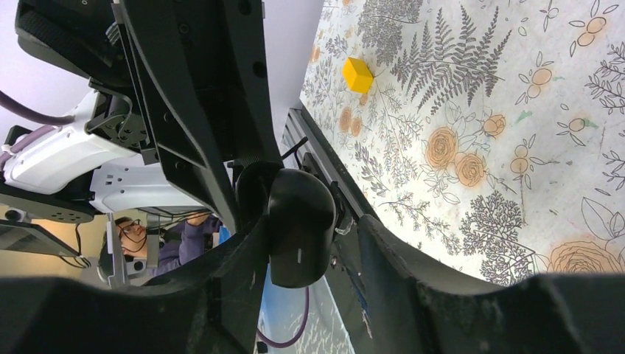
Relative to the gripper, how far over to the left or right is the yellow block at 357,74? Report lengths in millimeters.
Close to 55 millimeters to the right.
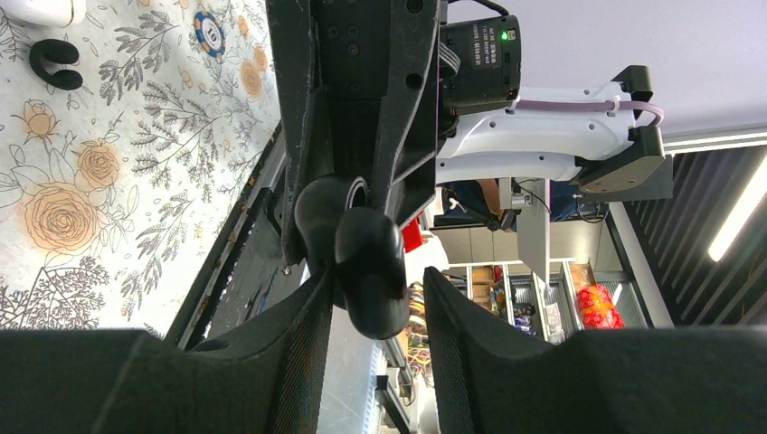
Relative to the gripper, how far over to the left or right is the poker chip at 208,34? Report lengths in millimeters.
Close to 163 millimeters to the left.
